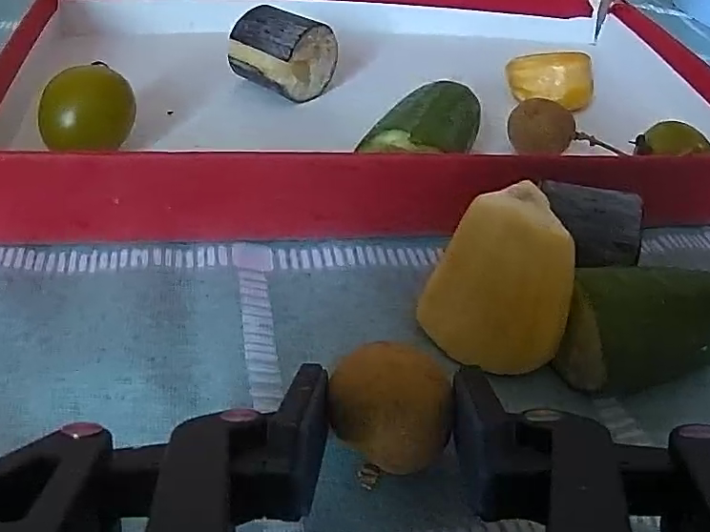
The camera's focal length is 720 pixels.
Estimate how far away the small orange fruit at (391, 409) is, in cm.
15.0
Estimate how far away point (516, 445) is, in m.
0.104
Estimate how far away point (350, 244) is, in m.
0.228
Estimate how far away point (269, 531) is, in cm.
14.0
